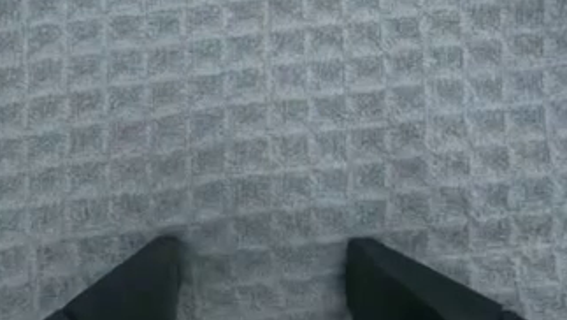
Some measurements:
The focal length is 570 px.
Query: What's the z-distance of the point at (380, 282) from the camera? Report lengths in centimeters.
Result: Somewhere near 9.2 centimeters.
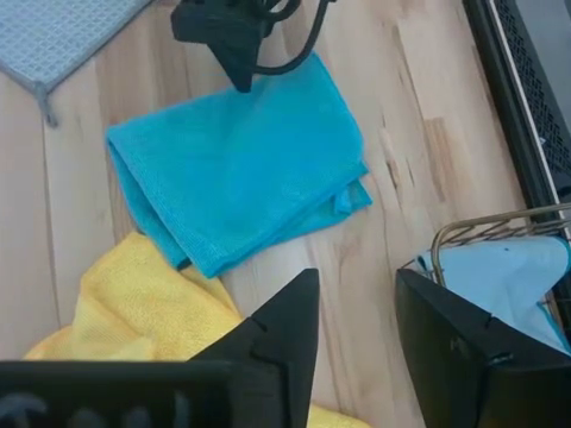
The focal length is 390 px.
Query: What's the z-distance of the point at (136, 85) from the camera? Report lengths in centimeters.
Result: Somewhere near 35.7 centimeters.
